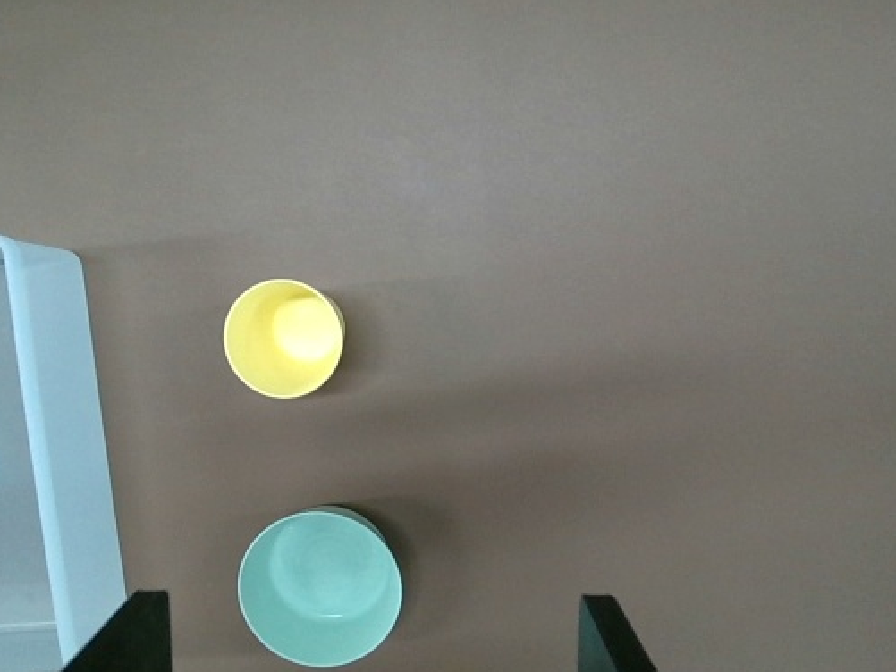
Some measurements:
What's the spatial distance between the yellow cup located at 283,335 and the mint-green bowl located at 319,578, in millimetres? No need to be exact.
196 millimetres
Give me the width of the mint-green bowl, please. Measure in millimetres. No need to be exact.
117 millimetres
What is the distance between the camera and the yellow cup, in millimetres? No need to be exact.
520 millimetres
